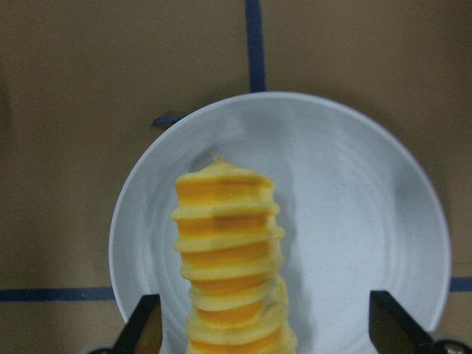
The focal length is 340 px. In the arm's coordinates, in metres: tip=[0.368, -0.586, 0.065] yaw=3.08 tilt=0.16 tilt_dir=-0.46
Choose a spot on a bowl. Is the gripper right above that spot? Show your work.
Bowl: at (361, 217)
Where the gripper would land: (266, 279)
Error right in the image ≈ 0.057 m
Error up in the image ≈ 0.029 m
Image right, in the arm's axes = (cos(yaw), sin(yaw)) = (cos(3.08), sin(3.08)) = (-0.998, 0.062)
Image up, in the arm's axes = (-sin(yaw), cos(yaw)) = (-0.062, -0.998)
Move = error right · image right + error up · image up = 0.057 · (-0.998, 0.062) + 0.029 · (-0.062, -0.998) = (-0.059, -0.025) m
Goal = tip + move = (0.368, -0.586) + (-0.059, -0.025) = (0.309, -0.611) m
Distance to move = √((-0.059)² + (-0.025)²) = 0.064 m
Lined up (within 0.02 m)? 0.064 ≥ 0.02, so no
